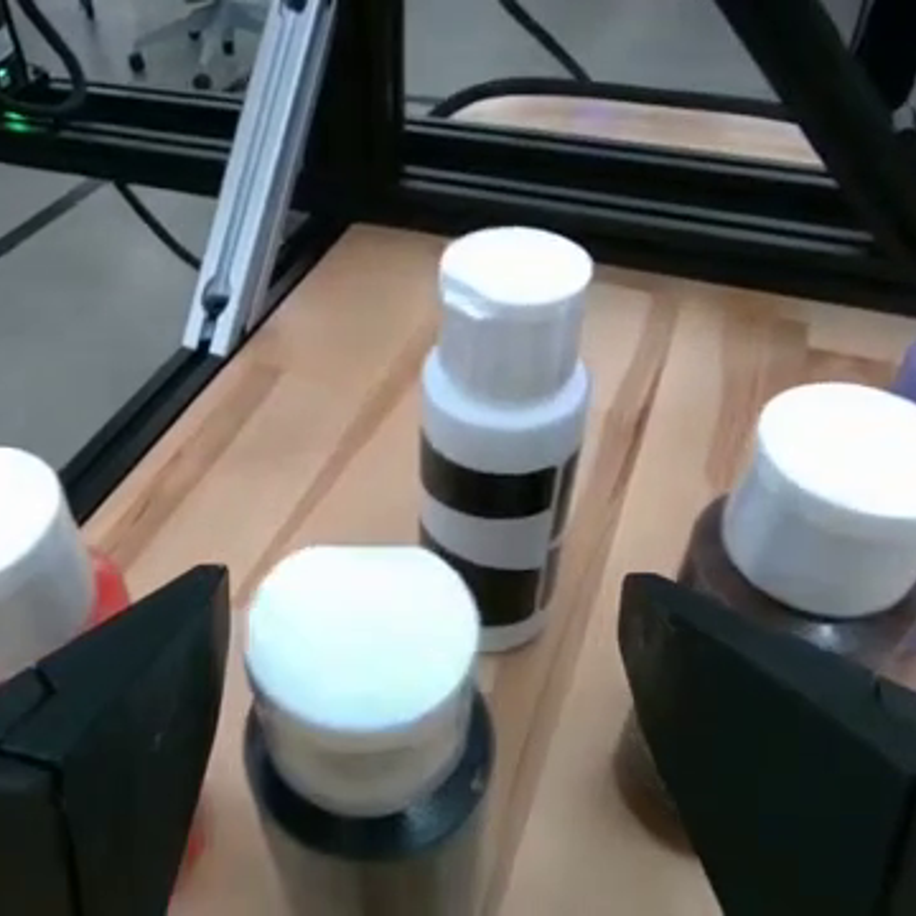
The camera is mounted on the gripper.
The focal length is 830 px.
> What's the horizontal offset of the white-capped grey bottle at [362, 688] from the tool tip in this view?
0.9 cm to the left
